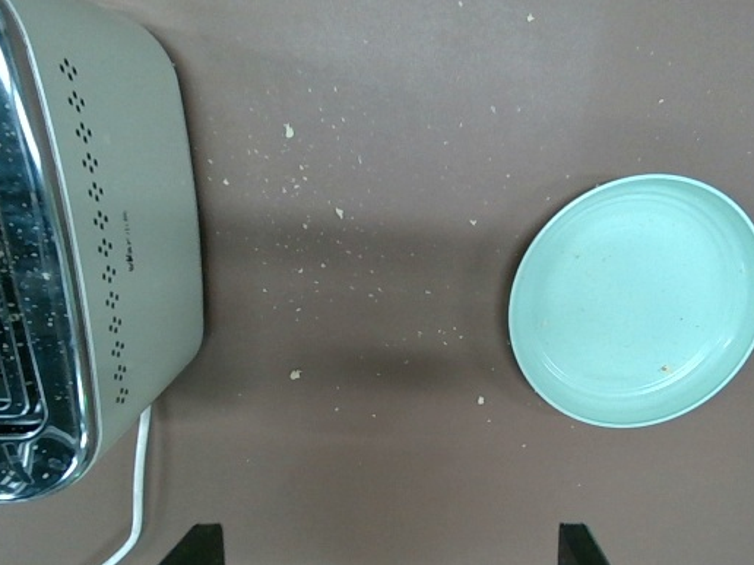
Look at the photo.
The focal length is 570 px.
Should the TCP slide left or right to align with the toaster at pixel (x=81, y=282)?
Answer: It's left for the toaster at pixel (x=81, y=282).
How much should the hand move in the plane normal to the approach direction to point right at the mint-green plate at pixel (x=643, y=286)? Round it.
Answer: Go 18 centimeters right and 6 centimeters up.
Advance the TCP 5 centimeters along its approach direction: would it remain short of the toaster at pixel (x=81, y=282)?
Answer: yes
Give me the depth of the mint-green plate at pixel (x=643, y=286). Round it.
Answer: Approximately 44 centimeters.
